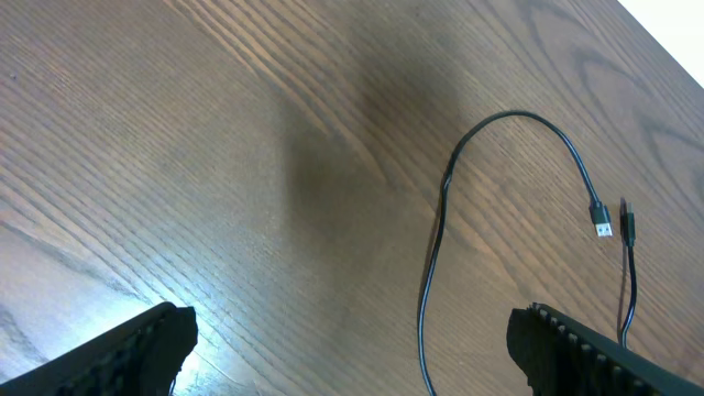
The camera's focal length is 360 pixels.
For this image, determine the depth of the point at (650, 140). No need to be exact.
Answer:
39 centimeters.
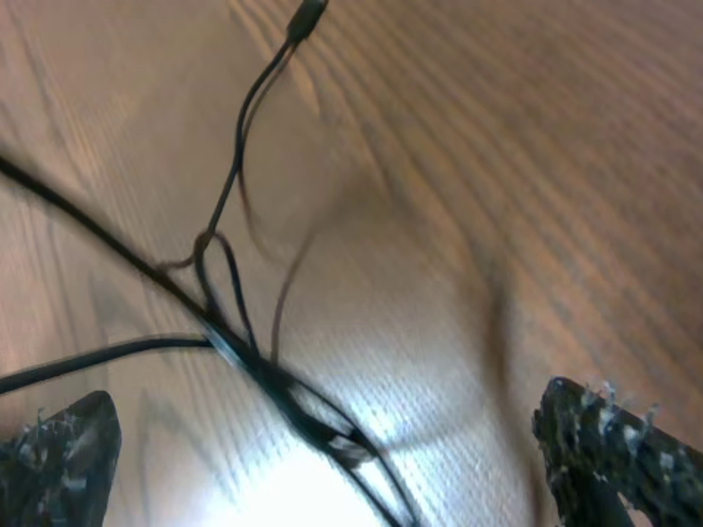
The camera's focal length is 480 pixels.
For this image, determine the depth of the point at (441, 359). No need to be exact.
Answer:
24 centimeters.
